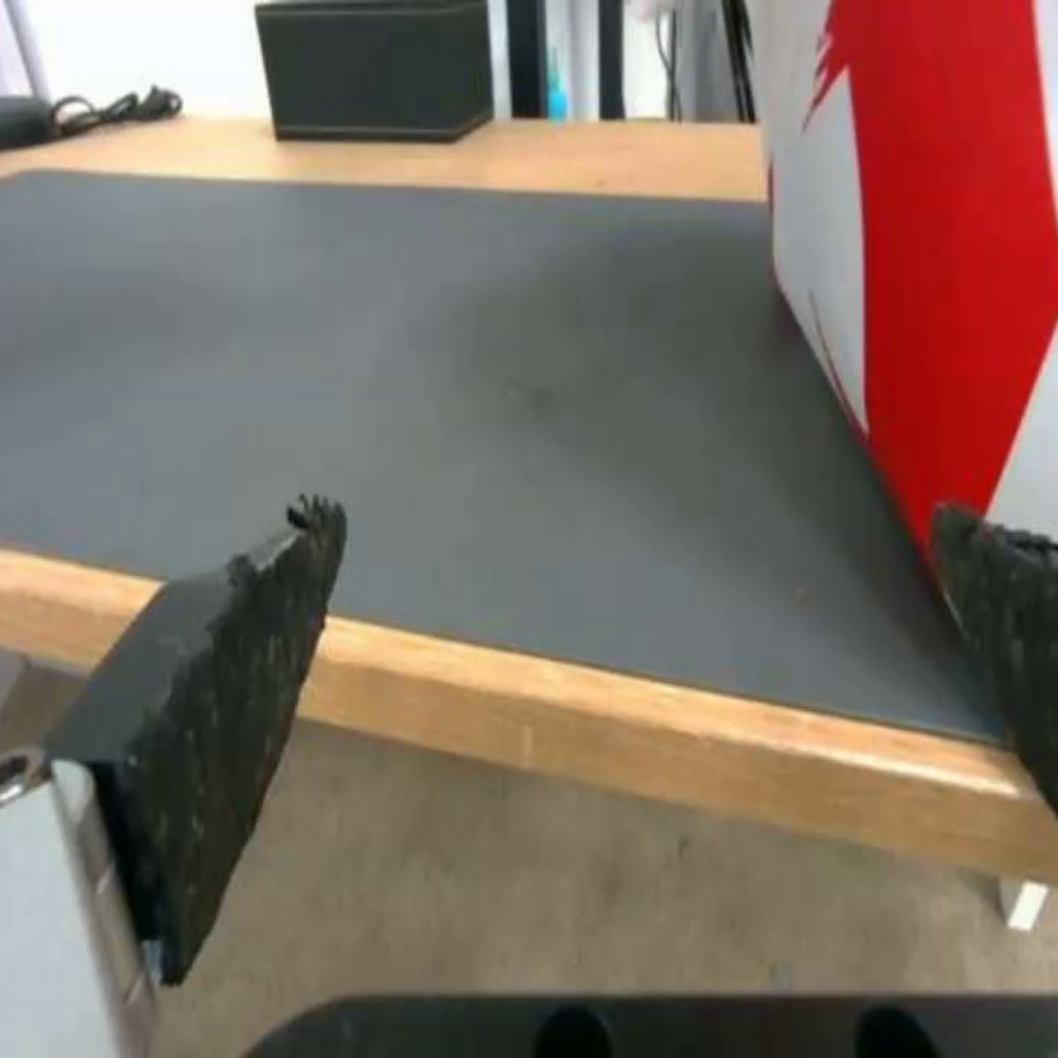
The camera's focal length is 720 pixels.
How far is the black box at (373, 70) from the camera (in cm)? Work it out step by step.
Real size ≈ 22.4 cm
Edge pixels: (266, 70), (490, 70)
Size in the image = 490 − 266 = 224 px
Depth = focal length × real size ÷ size in the image = 720 × 22.4 ÷ 224 = 72.0 cm
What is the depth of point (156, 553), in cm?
24.9
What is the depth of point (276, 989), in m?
0.947
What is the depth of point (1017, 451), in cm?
16.2
